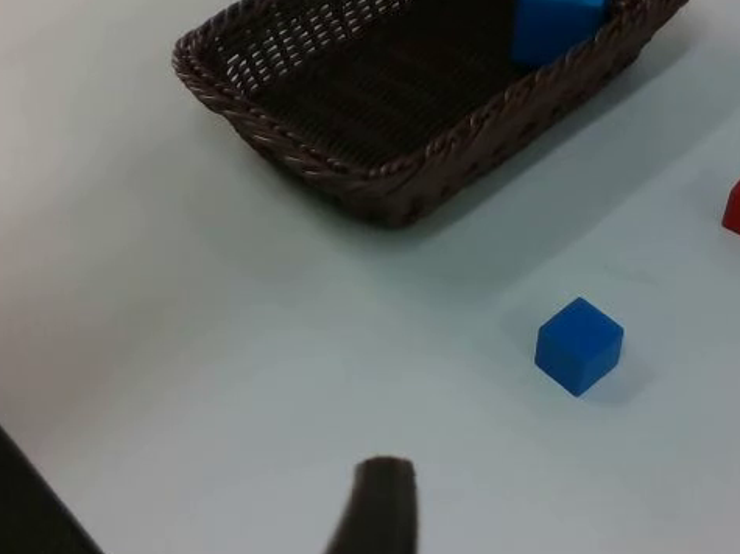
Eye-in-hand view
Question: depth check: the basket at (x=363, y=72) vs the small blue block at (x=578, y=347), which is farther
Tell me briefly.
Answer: Looks like the basket.

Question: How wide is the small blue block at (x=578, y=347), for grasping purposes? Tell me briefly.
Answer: That'd be about 40 mm.

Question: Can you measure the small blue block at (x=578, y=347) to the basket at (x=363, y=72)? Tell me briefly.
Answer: Estimated: 266 mm.

